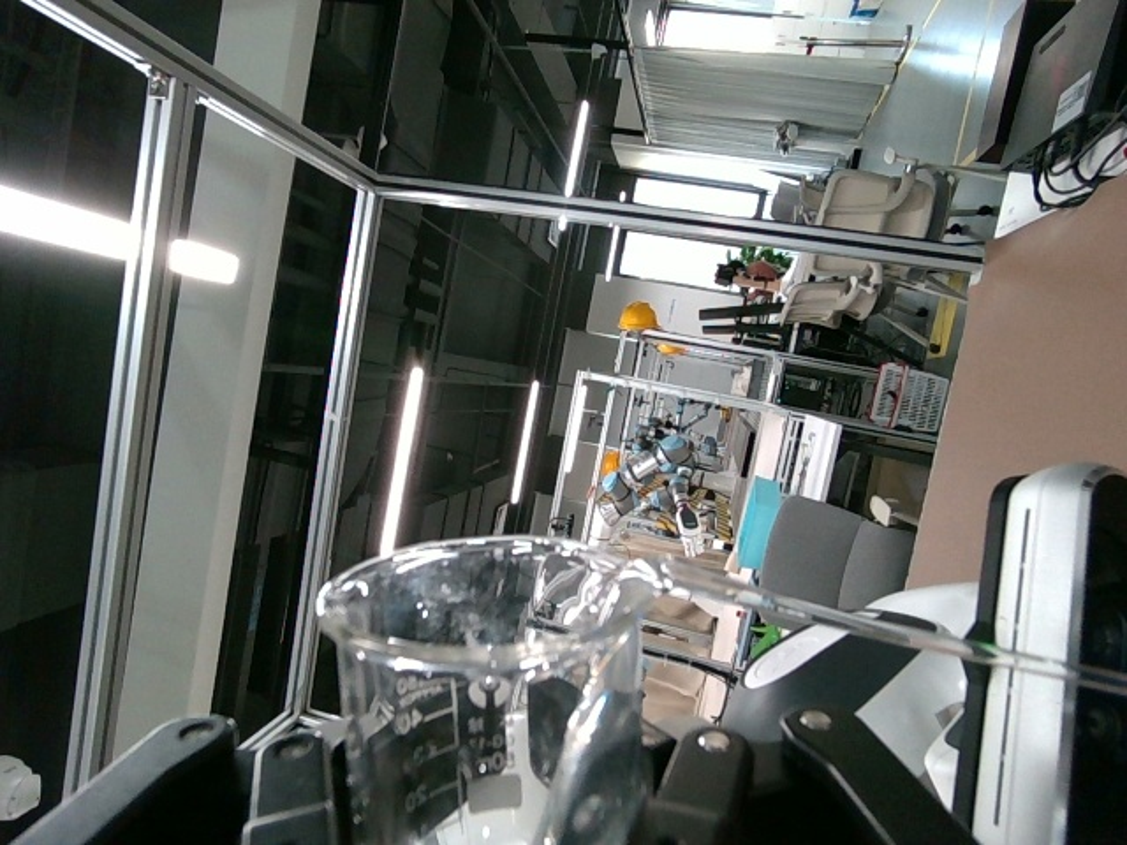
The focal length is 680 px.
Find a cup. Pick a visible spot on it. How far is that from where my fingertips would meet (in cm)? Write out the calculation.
Where the fingertips would meet: at (522, 673), depth ≈ 16.4 cm
Cup: at (490, 652), depth ≈ 9.8 cm
Forward = object depth - fingertip depth = 9.8 - 16.4 = -6.6 cm
Right of the fingertips ≈ 0.0 cm
Down from the fingertips ≈ -2.7 cm
Total distance = sqrt(forward^2 + right^2 + down^2) = sqrt((-6.6)^2 + 0.0^2 + (-2.7)^2) = 7.1 cm
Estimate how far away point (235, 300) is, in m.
2.42
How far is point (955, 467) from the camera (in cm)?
110.2
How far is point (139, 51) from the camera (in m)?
0.79
